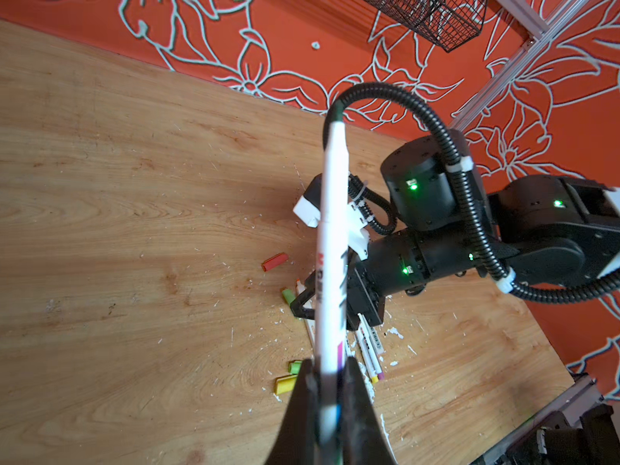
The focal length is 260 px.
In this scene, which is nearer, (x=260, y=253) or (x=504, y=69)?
(x=260, y=253)

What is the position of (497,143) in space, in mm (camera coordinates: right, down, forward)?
(585, -258, 772)

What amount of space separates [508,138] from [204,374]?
0.936 m

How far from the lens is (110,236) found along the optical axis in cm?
32.7

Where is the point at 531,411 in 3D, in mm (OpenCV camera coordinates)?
(402, 304, 460)

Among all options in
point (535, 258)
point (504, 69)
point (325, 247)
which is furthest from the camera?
point (504, 69)

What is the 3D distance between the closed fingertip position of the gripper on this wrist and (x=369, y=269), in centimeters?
18.0

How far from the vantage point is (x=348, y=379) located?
0.081 meters

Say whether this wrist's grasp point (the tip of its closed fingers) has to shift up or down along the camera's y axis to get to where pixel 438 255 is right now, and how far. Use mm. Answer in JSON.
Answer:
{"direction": "up", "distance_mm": 29}

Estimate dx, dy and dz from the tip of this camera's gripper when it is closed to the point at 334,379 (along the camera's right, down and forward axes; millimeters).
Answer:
(3, -5, -14)

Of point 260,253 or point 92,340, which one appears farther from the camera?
point 260,253

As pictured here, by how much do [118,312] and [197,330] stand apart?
8.2 cm

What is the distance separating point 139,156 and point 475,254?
0.453 m

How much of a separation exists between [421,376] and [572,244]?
0.307 metres

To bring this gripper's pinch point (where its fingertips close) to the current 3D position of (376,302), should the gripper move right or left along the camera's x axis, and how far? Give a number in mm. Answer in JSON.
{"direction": "right", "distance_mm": 63}

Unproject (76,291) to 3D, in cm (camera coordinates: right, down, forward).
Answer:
(-24.3, 5.7, 28.8)

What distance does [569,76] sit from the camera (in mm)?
618

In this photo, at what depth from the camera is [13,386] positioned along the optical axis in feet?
0.783

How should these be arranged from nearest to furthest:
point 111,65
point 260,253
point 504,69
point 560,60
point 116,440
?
1. point 116,440
2. point 260,253
3. point 111,65
4. point 560,60
5. point 504,69

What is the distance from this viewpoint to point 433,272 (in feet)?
0.796

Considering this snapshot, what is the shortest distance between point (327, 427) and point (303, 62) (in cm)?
67.6

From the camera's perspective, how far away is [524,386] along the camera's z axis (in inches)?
19.11

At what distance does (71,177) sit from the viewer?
0.344 meters

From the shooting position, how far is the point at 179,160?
1.401 feet

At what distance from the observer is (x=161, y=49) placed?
521 mm

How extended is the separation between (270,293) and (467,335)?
391 millimetres
